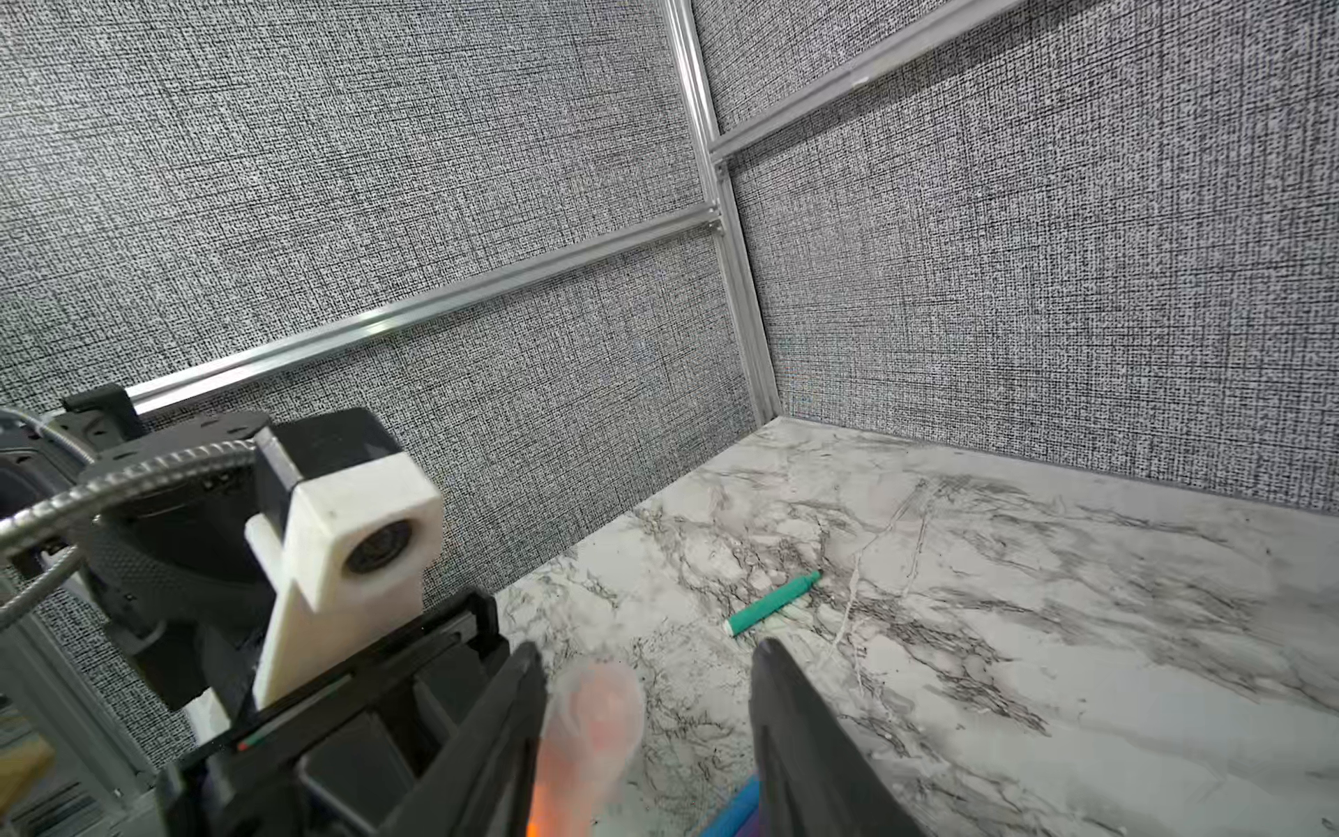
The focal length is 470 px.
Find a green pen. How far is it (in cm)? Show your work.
Pixel: (775, 602)
Edges: (726, 630), (821, 572)
Apparent size = sqrt((821 - 726)^2 + (630 - 572)^2) = 111 px
Actual size: about 11.7 cm
Depth = focal length * actual size / apparent size = 470 * 11.7 / 111 = 49.5 cm
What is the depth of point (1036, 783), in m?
0.289
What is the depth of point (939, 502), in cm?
54.7
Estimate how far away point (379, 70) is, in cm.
59.8
